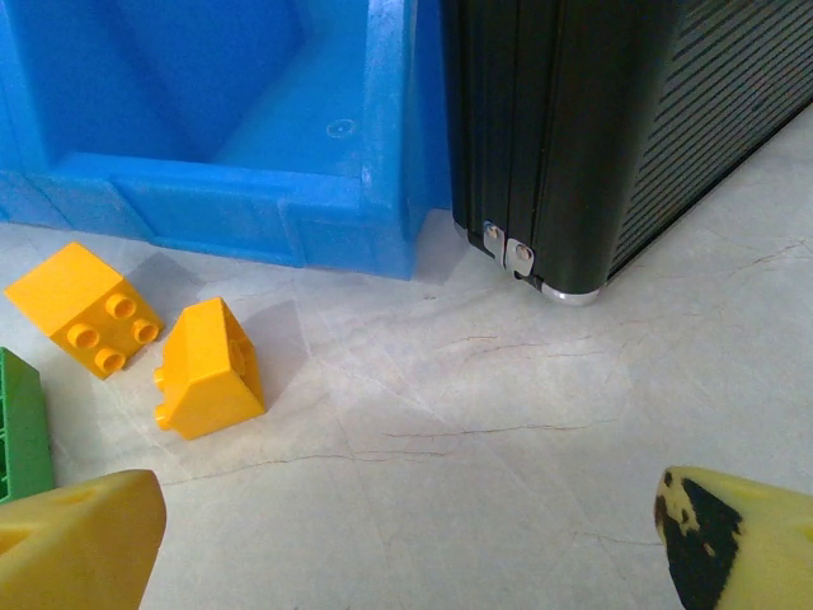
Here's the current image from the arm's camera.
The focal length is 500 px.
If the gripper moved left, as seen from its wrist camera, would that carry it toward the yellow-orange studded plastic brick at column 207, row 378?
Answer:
yes
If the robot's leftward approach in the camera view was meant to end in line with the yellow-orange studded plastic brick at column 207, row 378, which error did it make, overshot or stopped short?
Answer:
stopped short
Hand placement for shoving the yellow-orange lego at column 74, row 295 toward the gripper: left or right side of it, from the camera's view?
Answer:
left
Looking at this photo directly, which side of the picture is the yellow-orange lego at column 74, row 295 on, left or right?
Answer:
left
